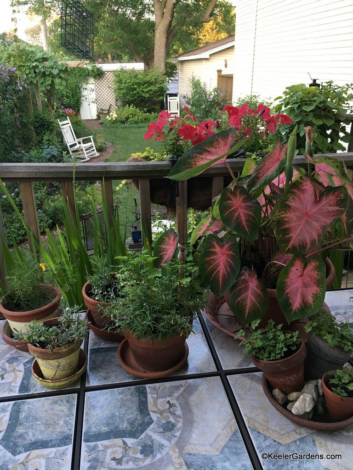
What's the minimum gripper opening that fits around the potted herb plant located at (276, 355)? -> 0.15 m
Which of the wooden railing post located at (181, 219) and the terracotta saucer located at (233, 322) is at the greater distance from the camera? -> The wooden railing post
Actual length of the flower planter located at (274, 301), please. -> 0.36 m
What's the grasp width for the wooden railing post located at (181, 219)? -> 0.04 m
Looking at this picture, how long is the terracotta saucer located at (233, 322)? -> 0.44 m
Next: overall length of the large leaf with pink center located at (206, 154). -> 0.25 m
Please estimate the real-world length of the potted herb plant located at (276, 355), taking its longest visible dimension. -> 0.24 m
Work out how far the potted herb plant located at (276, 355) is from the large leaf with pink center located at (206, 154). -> 0.61 m
